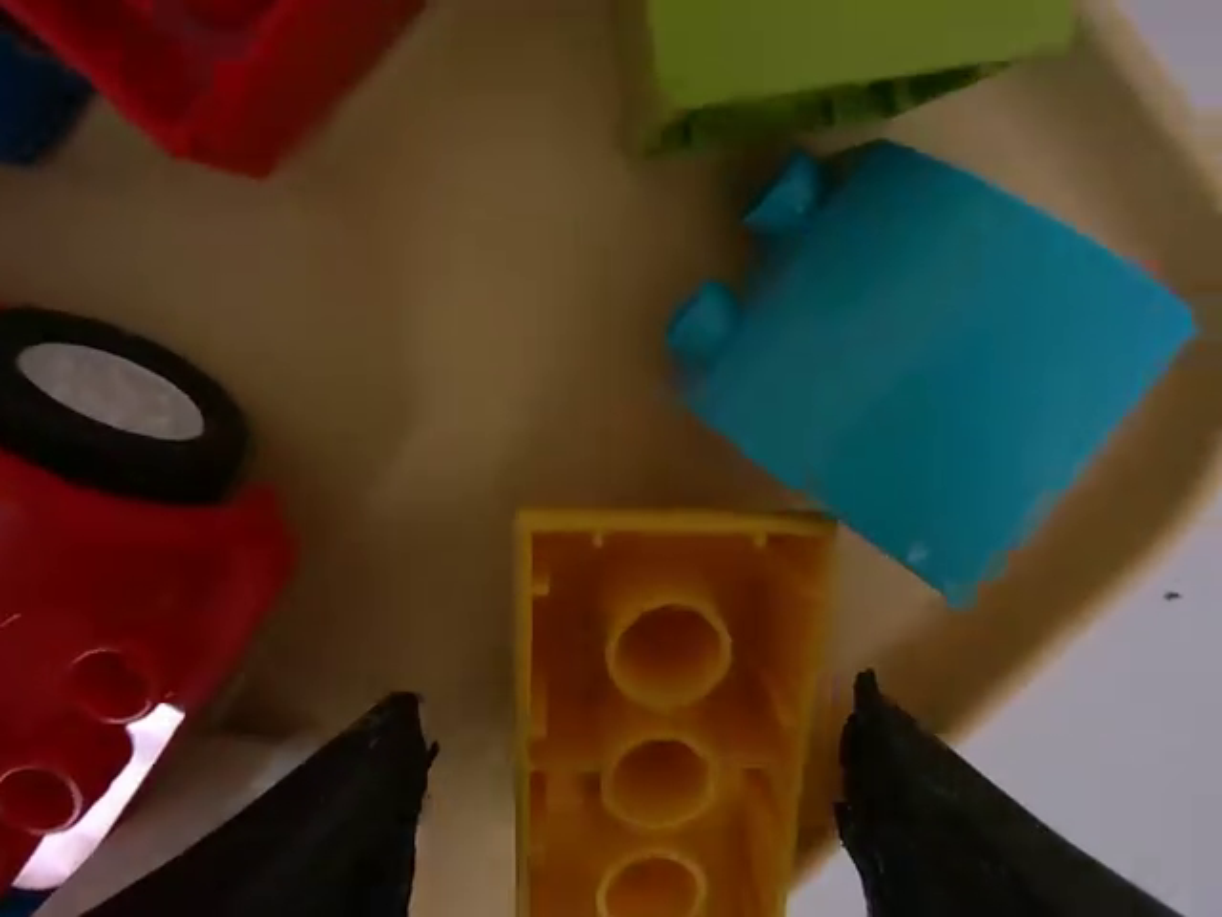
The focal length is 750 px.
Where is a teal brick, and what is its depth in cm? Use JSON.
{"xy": [946, 352], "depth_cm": 6.8}
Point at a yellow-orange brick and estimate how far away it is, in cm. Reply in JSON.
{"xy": [657, 726], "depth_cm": 8.1}
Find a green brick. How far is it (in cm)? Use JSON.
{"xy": [841, 48], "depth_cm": 5.6}
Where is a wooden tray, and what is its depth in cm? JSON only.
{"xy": [440, 247], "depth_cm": 8.7}
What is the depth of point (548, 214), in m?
0.09
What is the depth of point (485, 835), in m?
0.11
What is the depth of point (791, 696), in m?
0.08
